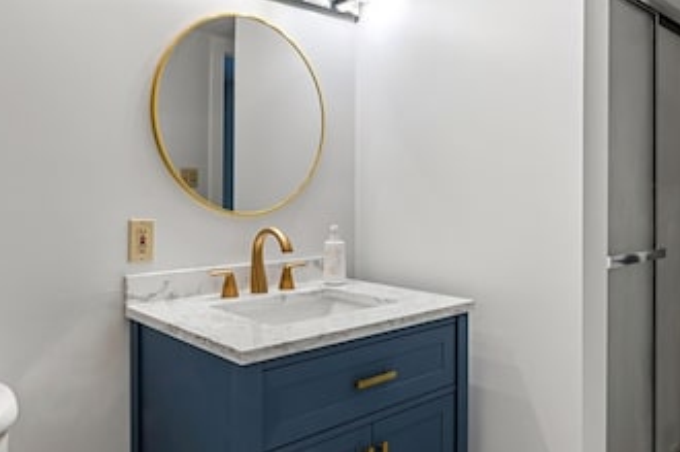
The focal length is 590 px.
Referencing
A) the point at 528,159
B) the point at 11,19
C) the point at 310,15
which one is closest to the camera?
the point at 11,19

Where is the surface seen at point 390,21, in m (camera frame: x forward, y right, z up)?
(2.10, 0.18, 0.73)

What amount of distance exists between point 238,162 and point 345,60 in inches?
24.2

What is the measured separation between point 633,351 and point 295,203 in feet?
4.27

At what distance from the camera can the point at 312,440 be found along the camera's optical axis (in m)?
1.36

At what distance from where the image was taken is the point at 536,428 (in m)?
1.71

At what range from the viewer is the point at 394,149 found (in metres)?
2.11

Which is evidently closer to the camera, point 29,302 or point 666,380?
point 29,302

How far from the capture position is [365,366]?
4.80ft

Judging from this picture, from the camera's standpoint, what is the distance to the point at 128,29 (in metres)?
1.64

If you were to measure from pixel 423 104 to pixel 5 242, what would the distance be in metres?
1.32

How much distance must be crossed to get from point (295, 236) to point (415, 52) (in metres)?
0.76

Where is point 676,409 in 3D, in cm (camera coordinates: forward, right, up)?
(239, 136, -74)

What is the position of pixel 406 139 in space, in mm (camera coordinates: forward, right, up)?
(2061, 234, 304)

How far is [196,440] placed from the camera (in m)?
1.39

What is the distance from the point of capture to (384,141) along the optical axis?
2.14 meters

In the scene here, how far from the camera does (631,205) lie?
2038mm

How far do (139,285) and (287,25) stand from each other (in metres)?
0.99

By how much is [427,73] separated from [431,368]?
3.20 feet

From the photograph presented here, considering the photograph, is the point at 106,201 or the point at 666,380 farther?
the point at 666,380

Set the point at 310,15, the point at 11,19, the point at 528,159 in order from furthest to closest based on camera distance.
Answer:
the point at 310,15
the point at 528,159
the point at 11,19

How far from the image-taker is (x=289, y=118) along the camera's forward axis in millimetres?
2025

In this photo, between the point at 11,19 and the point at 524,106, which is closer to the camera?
the point at 11,19
